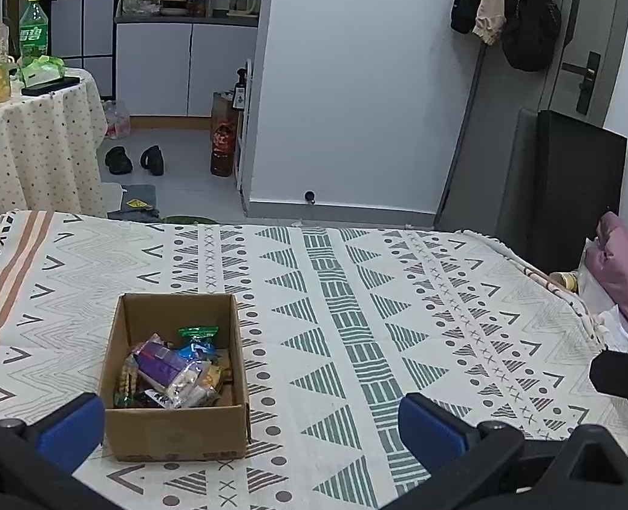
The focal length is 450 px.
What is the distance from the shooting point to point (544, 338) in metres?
0.761

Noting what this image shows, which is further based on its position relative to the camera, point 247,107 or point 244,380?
point 247,107

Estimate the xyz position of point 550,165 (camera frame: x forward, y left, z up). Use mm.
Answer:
(971, -577, 222)

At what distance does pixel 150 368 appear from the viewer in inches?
19.15

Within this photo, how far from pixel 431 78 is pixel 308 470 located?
1733 mm

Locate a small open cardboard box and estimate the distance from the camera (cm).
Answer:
(174, 433), 41.4 cm

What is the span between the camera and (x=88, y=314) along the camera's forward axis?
25.24 inches

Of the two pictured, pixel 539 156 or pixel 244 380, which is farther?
pixel 539 156

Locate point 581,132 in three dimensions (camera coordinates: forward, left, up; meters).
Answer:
(0.984, -0.699, 0.322)

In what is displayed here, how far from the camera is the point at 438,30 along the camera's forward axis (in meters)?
1.670

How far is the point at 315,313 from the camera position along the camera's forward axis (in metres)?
0.744

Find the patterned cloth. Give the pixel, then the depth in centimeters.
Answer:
(379,333), 72.2 centimeters

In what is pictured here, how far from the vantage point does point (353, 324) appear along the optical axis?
73.3 centimetres

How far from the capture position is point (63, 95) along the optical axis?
887 mm

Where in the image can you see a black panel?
(578, 188)

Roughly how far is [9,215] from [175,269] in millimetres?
383

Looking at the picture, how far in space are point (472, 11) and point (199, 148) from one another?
172.0 centimetres

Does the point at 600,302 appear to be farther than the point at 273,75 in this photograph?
No

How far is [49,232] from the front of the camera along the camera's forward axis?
80.6 cm

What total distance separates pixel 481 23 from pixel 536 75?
0.273 m
